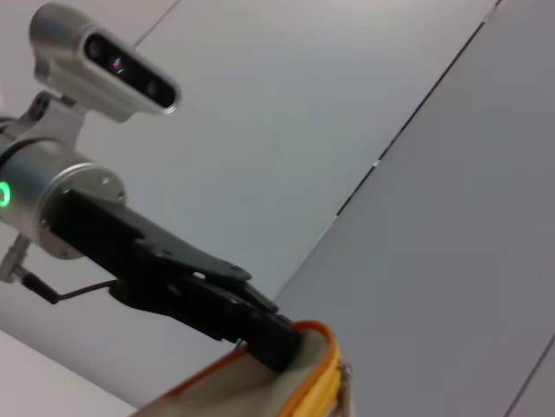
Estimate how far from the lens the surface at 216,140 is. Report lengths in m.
About 0.776 m.
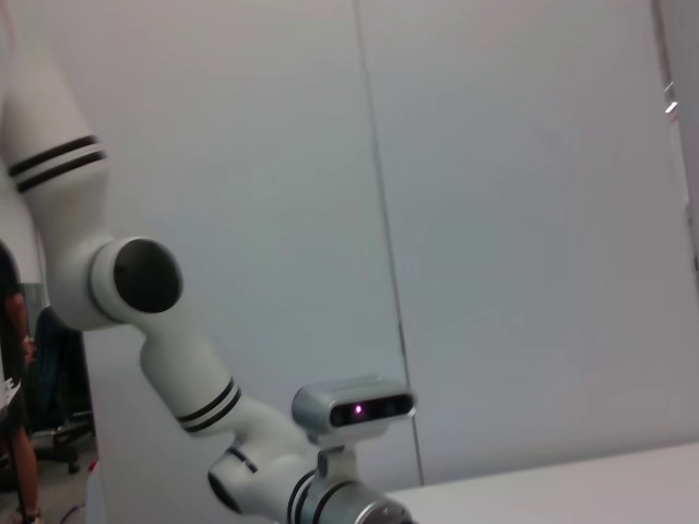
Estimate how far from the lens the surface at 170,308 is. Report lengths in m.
About 0.516 m.
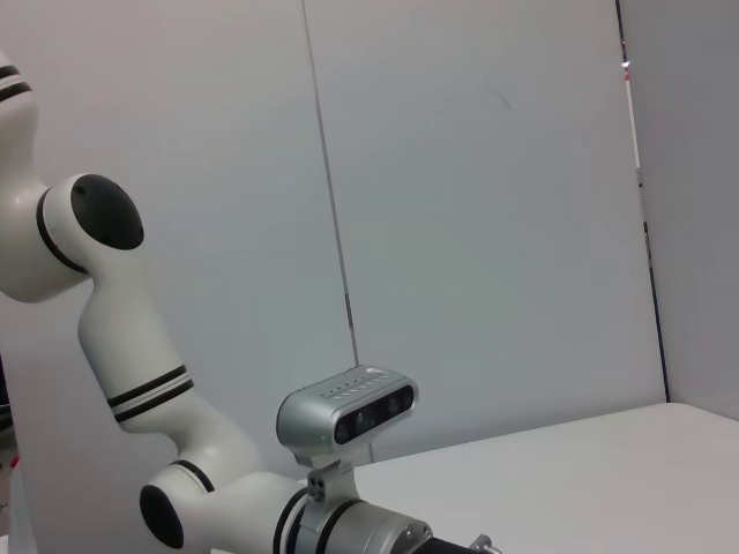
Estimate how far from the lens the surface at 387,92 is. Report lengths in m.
About 0.885 m.
